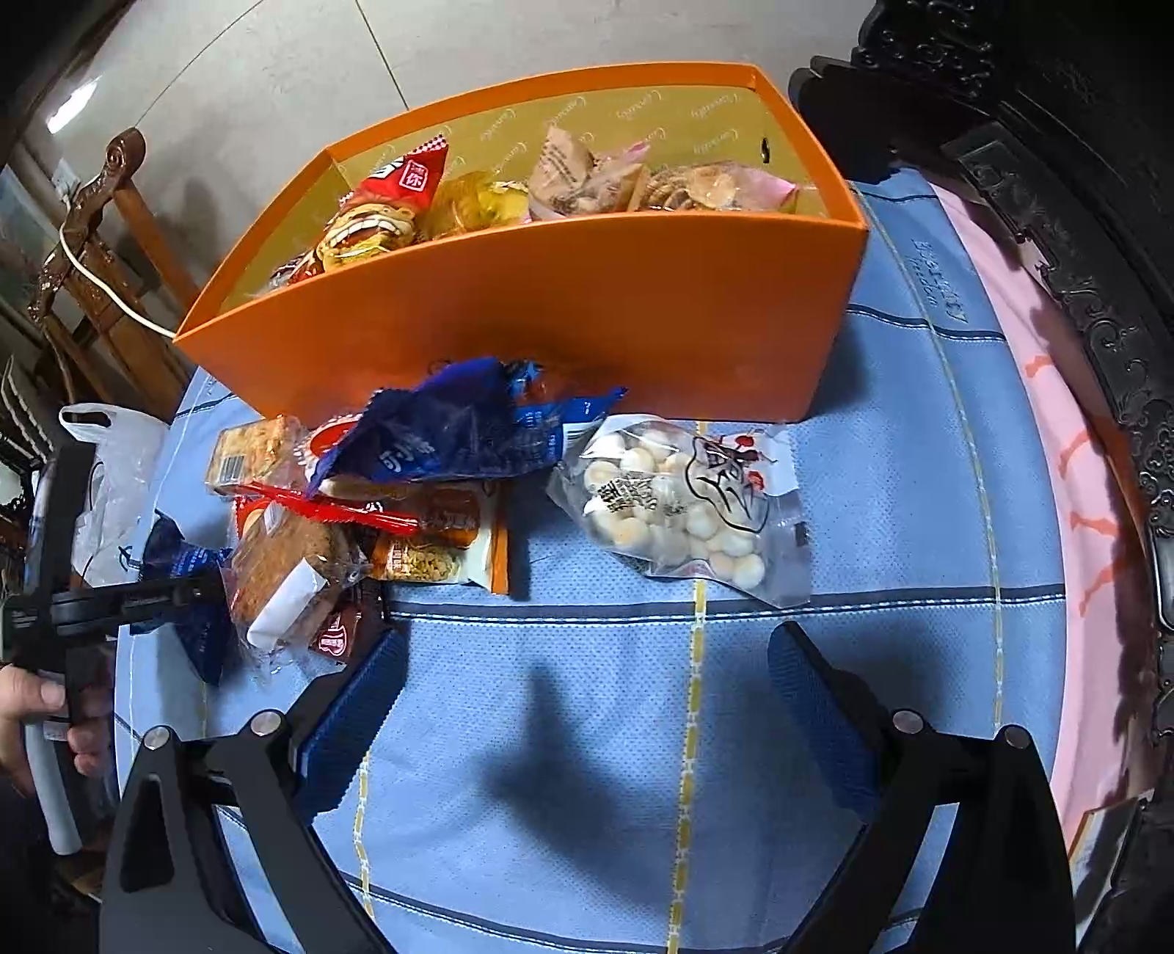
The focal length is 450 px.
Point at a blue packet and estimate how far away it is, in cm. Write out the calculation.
Position in the image: (467, 425)
Edge pixels: (458, 362), (468, 479)
Size in the image = √((468 - 458)² + (479 - 362)²) = 117 px
Actual size ≈ 3.7 cm
Depth = focal length · actual size / size in the image = 450 · 3.7 / 117 = 14.2 cm
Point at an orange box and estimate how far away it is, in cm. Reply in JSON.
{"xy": [711, 316], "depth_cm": 14.0}
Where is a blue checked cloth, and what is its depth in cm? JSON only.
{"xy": [519, 813], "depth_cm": 15.5}
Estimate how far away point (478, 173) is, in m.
0.230
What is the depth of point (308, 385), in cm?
20.1
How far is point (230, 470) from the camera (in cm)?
22.6
